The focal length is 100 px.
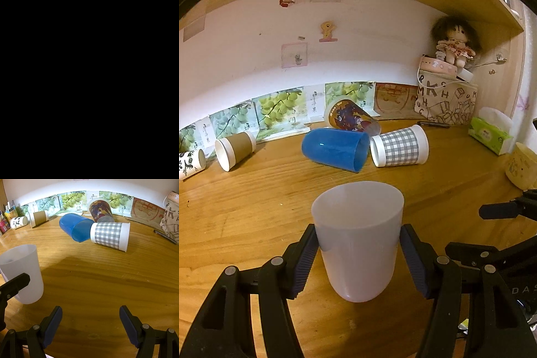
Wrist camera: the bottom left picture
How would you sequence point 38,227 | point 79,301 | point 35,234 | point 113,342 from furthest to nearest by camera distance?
1. point 38,227
2. point 35,234
3. point 79,301
4. point 113,342

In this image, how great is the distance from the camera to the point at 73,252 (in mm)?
225

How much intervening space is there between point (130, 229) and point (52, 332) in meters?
0.349

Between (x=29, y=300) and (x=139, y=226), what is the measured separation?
413mm

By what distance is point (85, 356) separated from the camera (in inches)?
3.83

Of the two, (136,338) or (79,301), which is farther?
(79,301)

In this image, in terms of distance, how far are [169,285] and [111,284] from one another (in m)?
0.144

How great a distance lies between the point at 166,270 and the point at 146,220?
297mm

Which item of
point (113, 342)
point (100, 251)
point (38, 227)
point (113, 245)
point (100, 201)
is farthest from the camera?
point (38, 227)

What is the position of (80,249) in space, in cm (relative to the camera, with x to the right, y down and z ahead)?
(-2.2, -4.7, 23.0)

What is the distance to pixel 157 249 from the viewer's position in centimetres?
23.7

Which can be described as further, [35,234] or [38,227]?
[38,227]

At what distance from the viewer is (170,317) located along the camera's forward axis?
0.399 ft

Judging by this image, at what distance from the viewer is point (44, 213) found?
0.324 metres

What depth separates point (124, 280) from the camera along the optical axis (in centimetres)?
17.6

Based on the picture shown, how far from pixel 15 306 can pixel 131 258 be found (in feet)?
0.928

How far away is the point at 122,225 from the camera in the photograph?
177mm

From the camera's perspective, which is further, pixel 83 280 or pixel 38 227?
pixel 38 227

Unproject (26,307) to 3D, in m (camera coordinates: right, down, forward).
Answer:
(-0.124, 0.071, 0.145)

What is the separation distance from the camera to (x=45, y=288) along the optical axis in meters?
0.170

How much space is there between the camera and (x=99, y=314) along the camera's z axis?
13.9cm

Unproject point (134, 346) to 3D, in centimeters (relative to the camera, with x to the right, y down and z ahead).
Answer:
(7.1, 12.1, 10.1)
